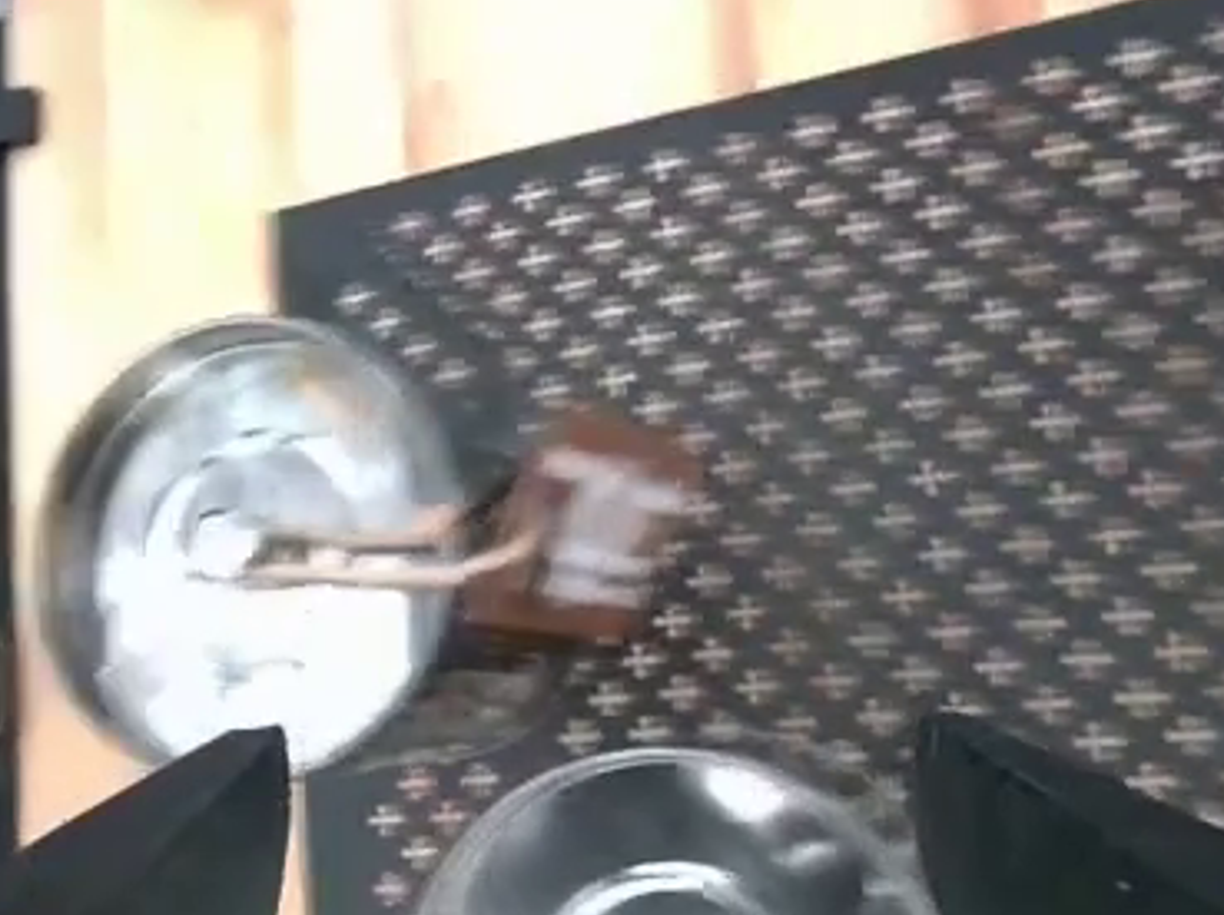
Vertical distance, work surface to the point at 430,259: 138 mm
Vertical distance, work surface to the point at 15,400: 0 mm
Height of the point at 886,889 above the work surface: 220 mm
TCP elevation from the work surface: 264 mm
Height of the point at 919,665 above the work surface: 136 mm
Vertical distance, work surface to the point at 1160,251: 136 mm
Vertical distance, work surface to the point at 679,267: 137 mm
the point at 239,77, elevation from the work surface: 0 mm
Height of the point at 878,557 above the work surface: 136 mm
